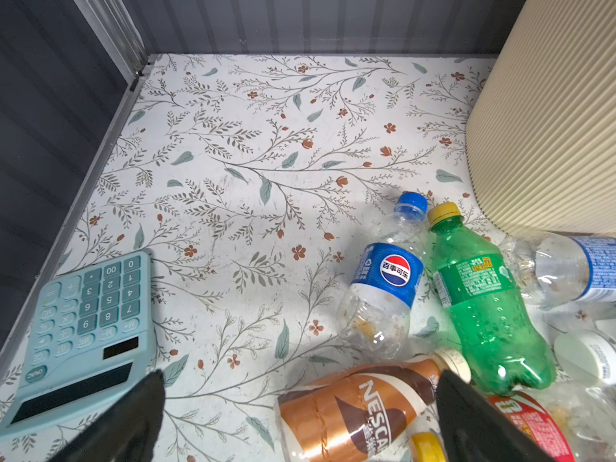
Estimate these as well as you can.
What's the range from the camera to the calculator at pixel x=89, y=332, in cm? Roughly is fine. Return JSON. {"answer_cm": 26}
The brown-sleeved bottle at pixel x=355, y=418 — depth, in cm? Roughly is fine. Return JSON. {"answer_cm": 20}
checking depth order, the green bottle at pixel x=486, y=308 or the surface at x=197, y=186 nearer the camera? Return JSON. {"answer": "green bottle at pixel x=486, y=308"}
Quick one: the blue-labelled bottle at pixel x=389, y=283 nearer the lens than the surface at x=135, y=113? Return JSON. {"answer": true}
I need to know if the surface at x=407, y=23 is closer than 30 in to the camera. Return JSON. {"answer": true}
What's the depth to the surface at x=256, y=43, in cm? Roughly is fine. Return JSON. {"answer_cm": 48}
